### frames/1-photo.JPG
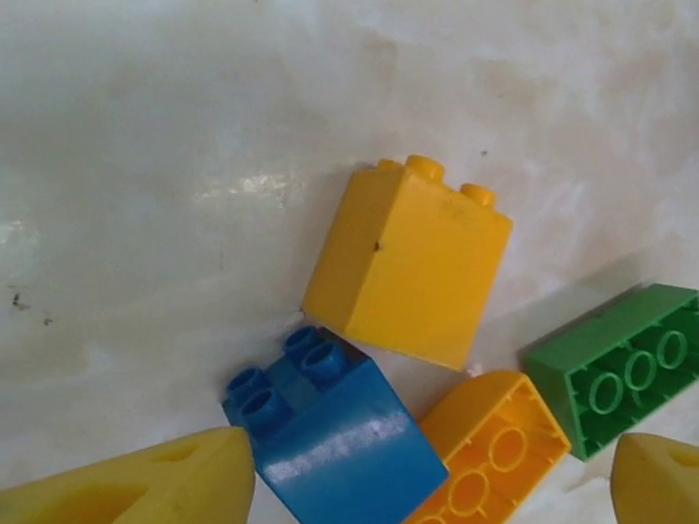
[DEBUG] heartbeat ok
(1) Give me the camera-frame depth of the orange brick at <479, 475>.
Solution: Its depth is about 146 millimeters.
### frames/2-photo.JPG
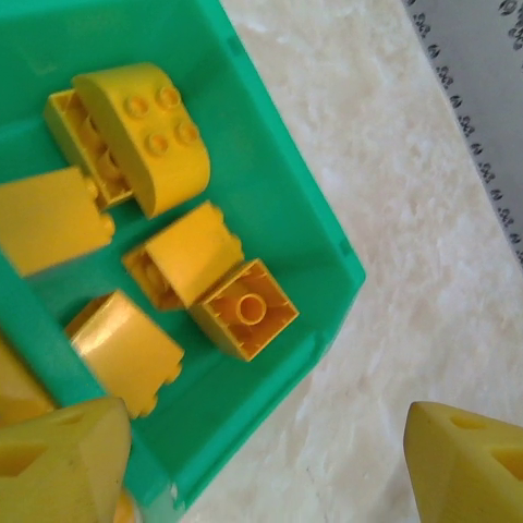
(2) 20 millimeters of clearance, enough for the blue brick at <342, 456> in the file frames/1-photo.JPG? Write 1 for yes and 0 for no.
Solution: 0
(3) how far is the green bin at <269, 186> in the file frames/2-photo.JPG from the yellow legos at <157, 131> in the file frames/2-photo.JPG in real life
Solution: Approximately 50 millimeters.
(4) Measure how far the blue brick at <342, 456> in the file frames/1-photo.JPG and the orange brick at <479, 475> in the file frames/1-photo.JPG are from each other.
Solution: The distance is about 49 millimeters.
